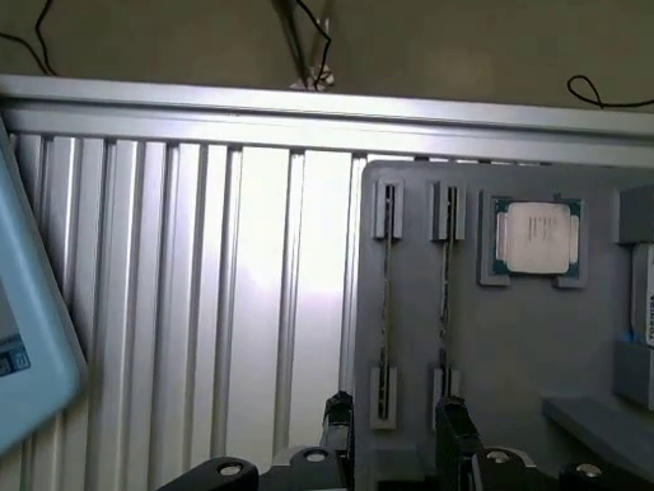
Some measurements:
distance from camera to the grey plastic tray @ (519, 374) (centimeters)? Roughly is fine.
30 centimeters.
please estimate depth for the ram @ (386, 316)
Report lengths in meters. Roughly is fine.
0.30 meters.
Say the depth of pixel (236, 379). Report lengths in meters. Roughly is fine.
0.32 meters.
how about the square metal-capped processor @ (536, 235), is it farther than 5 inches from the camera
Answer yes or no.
Yes.
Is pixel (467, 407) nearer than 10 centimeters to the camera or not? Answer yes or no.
No.
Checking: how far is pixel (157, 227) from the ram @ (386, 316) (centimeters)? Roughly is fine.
15 centimeters.
